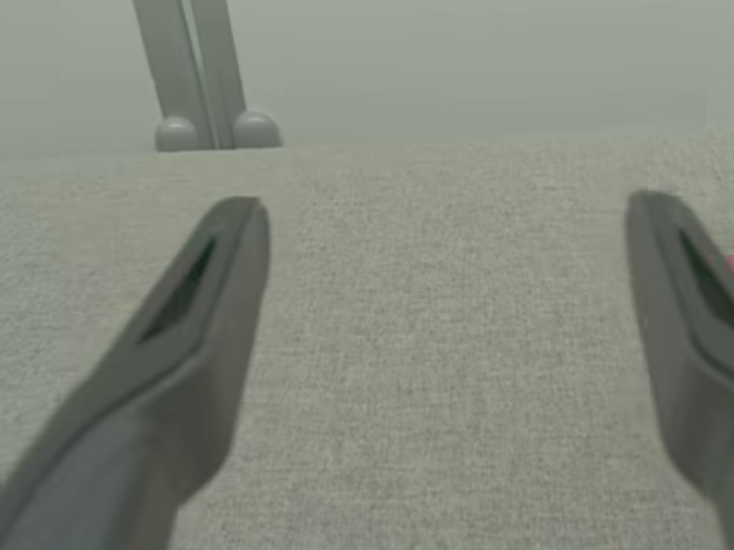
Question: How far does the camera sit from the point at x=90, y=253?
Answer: 15.7 inches.

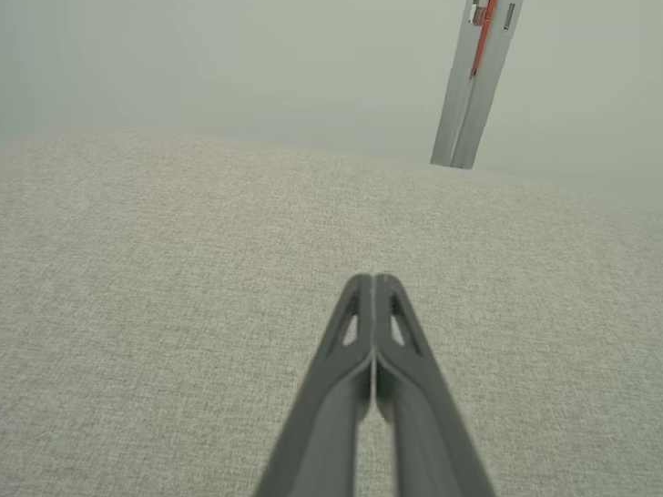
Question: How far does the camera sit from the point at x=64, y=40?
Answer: 27.9 inches.

